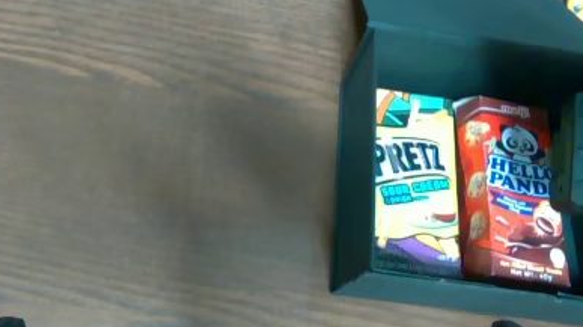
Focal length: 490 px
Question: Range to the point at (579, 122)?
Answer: It's about 11.1 inches away.

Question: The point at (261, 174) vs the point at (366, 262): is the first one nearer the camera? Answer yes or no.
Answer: no

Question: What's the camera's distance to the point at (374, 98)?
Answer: Somewhere near 13.3 inches.

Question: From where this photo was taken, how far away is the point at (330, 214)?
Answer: Around 14.9 inches.

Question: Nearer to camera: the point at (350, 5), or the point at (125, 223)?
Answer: That's the point at (125, 223).

